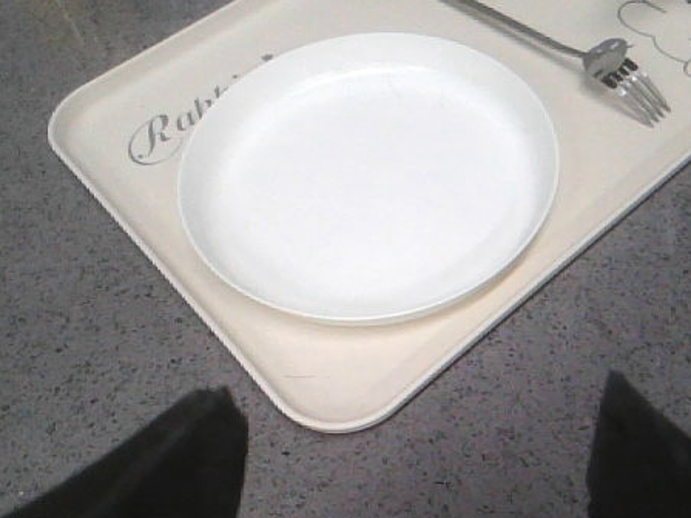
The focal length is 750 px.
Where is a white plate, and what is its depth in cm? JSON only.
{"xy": [370, 176], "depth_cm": 38.1}
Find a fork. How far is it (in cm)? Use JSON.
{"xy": [617, 71], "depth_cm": 39.7}
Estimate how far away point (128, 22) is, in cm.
47.5
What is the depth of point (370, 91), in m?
0.414
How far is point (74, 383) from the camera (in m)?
0.331
